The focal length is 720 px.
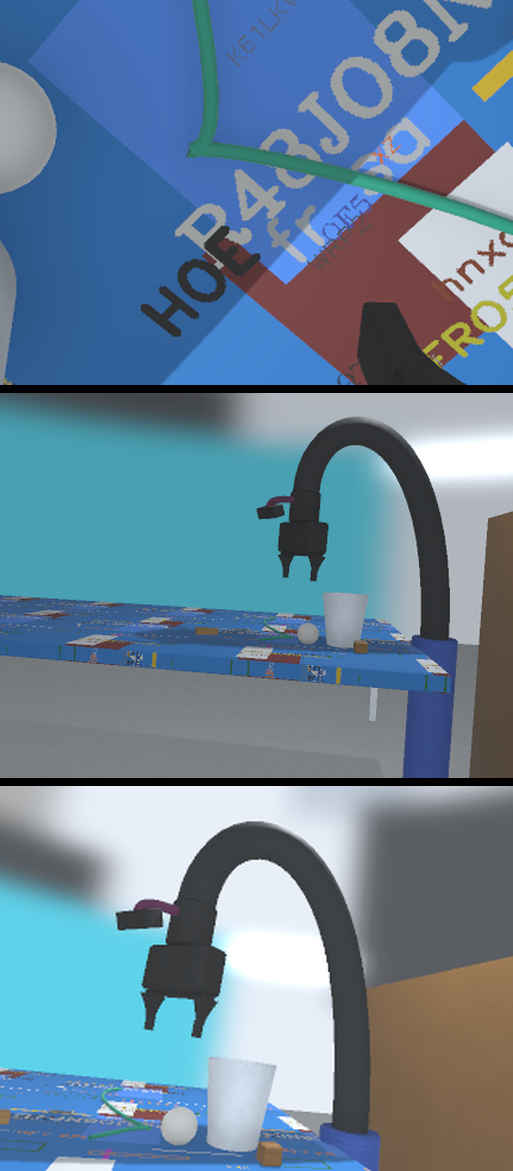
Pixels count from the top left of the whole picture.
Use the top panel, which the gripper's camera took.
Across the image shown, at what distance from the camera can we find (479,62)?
0.26 meters

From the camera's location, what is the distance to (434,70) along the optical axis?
25.9 centimetres

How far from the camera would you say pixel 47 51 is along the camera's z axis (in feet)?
0.79

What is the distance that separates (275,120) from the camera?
0.26m

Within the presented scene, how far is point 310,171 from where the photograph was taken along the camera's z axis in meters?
0.26

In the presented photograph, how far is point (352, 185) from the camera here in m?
0.27

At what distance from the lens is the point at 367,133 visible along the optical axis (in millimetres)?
264

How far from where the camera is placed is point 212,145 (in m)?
0.25

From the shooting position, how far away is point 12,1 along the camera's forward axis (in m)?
0.23

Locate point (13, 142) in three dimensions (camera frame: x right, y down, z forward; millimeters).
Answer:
(-72, -15, 211)
